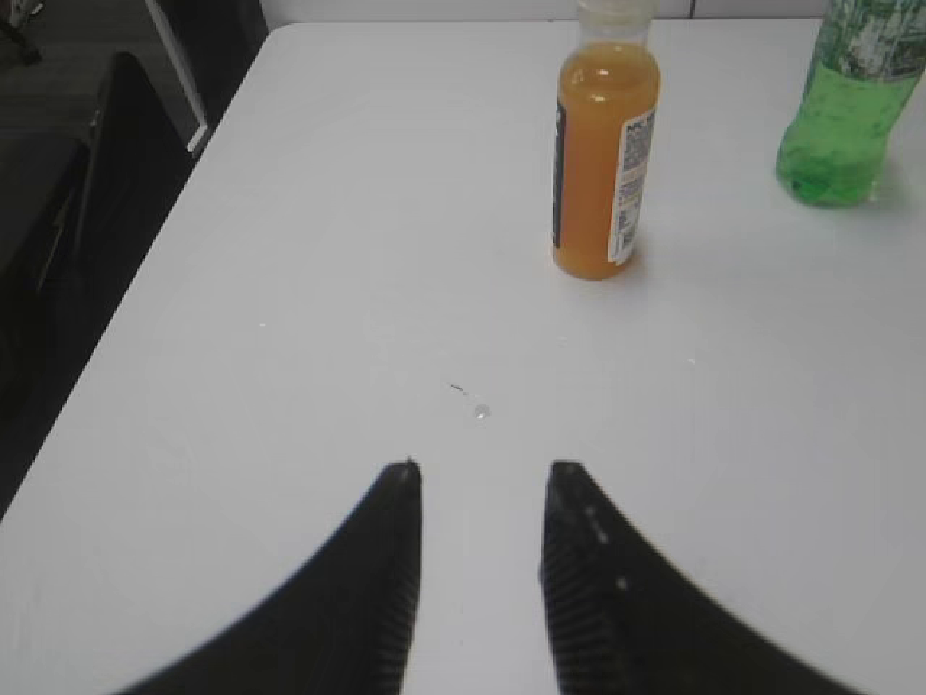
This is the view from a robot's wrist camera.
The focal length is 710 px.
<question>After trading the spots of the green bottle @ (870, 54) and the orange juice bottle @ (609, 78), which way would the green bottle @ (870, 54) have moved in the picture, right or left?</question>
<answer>left</answer>
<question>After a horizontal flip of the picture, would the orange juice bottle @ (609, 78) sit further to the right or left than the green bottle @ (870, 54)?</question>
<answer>right</answer>
